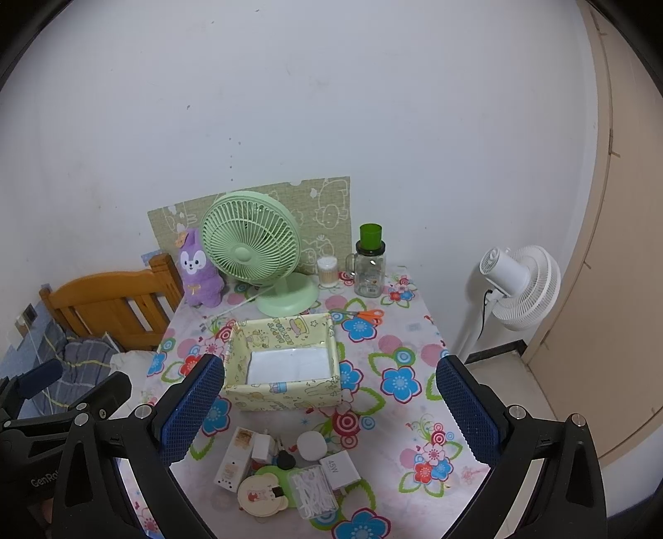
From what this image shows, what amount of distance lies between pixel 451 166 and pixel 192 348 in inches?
33.11

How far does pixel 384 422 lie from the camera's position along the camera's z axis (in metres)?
0.392

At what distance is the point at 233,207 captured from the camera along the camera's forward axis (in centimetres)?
42.8

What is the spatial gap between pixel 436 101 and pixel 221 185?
23.74 inches

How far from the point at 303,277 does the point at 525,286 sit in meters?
0.680

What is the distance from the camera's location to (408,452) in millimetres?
340

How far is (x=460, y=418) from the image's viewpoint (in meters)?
0.079

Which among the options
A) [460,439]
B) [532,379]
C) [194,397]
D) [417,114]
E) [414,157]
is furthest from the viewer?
[532,379]

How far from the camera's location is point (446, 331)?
1.009 meters

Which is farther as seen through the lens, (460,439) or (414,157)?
(414,157)

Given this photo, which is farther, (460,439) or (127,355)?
(127,355)

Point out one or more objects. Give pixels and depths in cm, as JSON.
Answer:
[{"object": "white round case", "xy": [311, 444], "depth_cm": 35.6}, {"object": "yellow-green cartoon-print box", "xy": [285, 395], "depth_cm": 38.2}, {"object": "round bear-face disc", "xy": [262, 495], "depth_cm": 28.1}, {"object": "long white box", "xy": [234, 461], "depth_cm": 32.5}, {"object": "white plug", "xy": [262, 447], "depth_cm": 33.5}]

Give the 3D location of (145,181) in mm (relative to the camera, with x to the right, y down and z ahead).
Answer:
(-520, -288, 539)

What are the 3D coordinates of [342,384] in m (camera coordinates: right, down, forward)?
(0.025, 0.194, 0.464)

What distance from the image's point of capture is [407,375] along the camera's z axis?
466 millimetres

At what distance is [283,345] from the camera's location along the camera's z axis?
52.0cm

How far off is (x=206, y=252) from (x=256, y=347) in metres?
0.234

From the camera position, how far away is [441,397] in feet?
1.357
